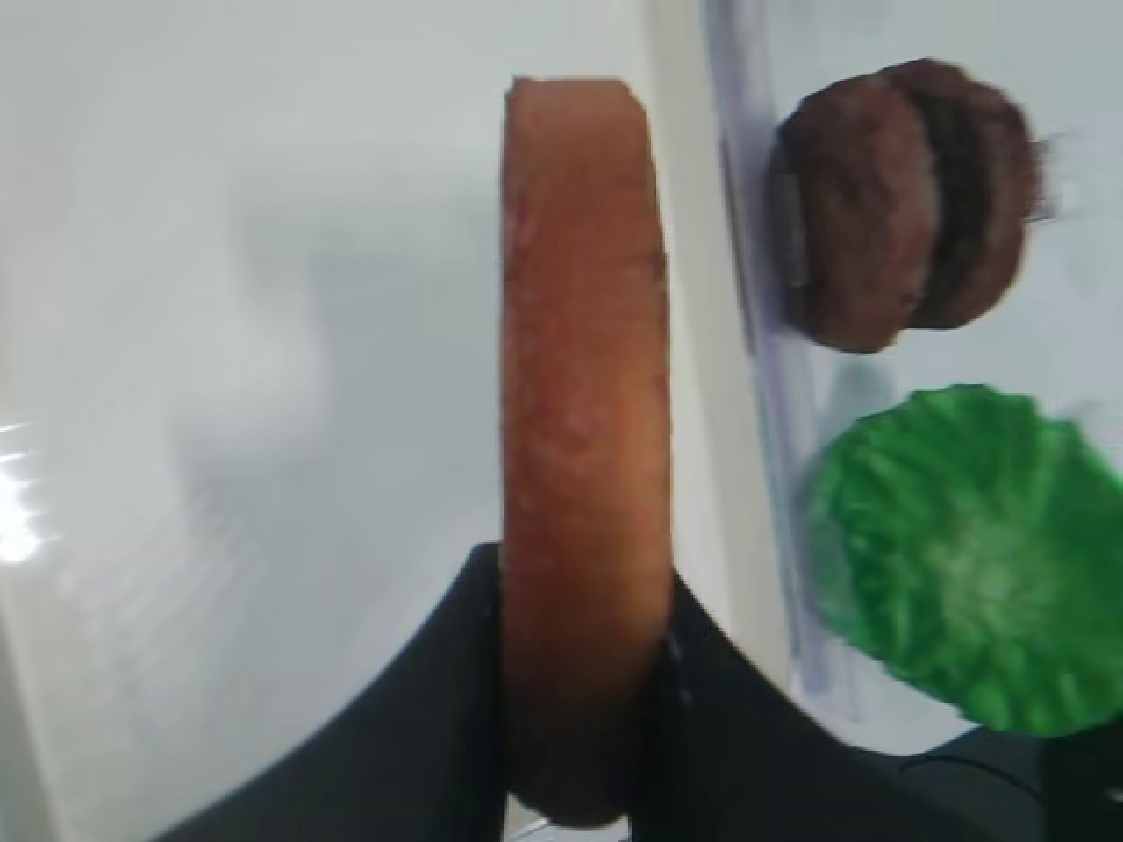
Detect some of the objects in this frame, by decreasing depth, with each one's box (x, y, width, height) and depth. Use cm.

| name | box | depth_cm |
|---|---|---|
| green lettuce | [807, 386, 316, 349] | 30.3 |
| brown meat patty | [781, 75, 158, 278] | 26.6 |
| brown meat patty | [883, 60, 156, 270] | 25.8 |

